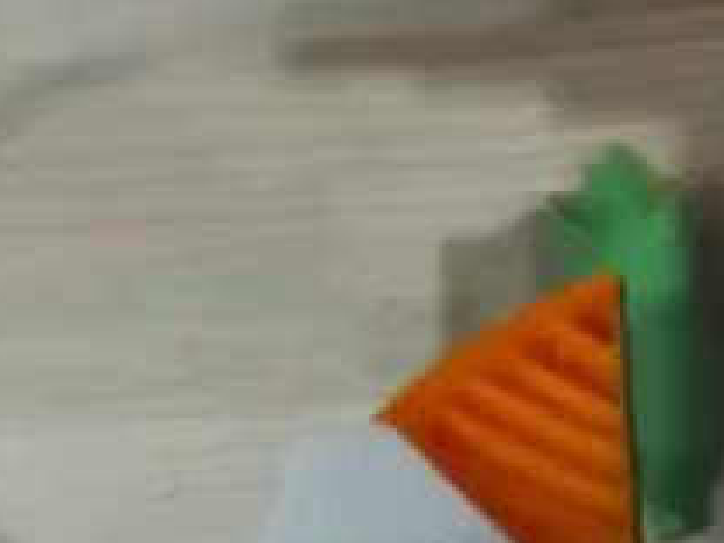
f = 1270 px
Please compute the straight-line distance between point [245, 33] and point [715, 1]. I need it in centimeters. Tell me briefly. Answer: Approximately 11.5 cm.
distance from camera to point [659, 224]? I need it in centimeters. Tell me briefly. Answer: The depth is 28.1 cm.
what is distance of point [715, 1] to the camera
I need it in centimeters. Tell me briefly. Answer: About 30.2 cm from the camera.
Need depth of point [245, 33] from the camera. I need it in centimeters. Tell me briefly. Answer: The camera is 32.2 cm from point [245, 33].
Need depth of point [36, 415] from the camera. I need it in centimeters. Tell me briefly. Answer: Roughly 34.0 cm.
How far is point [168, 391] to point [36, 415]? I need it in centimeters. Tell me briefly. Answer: roughly 3.3 cm
